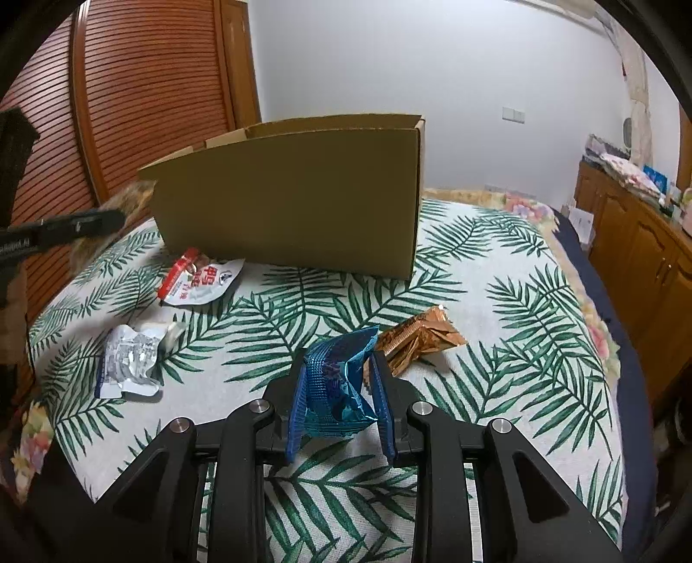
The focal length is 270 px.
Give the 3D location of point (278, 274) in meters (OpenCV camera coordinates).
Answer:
(-0.056, -0.012, 0.241)

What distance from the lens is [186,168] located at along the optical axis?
0.663 ft

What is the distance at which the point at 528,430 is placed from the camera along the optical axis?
0.349 feet

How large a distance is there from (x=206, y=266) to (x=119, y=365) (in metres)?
0.124

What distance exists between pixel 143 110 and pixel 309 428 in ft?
3.470

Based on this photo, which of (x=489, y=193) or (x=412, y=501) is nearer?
(x=412, y=501)

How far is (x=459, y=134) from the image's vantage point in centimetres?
149.6

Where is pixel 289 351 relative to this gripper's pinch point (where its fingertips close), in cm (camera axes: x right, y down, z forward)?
(-3.4, 0.7, 4.3)

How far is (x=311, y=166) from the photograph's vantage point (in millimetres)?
175

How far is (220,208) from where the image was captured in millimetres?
224

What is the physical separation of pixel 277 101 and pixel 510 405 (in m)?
2.347

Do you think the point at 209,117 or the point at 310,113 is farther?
the point at 310,113

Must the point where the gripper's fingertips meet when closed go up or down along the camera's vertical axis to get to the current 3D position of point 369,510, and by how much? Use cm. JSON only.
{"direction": "down", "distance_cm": 6.7}

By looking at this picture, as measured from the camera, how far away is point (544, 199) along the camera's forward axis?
1500mm

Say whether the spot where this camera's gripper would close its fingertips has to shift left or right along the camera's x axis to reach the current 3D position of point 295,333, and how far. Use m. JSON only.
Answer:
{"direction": "left", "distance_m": 0.032}

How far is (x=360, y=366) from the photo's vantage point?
4.24 inches

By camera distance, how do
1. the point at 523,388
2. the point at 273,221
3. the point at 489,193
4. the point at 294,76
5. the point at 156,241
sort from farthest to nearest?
the point at 294,76
the point at 489,193
the point at 156,241
the point at 273,221
the point at 523,388

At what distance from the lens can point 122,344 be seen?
15.2 centimetres

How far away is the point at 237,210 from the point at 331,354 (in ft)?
0.561

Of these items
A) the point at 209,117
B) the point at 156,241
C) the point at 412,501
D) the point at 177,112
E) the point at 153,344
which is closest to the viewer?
the point at 412,501

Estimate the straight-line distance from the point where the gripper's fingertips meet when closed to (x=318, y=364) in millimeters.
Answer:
24

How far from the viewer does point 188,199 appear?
0.228 metres

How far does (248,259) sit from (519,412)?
0.865ft

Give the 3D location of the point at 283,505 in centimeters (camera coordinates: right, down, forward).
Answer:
(-2.7, 10.5, 9.5)

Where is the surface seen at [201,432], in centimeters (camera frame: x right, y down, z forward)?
(-4.3, 4.5, 6.6)

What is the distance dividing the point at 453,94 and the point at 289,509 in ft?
6.648

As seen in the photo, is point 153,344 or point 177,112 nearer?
point 153,344
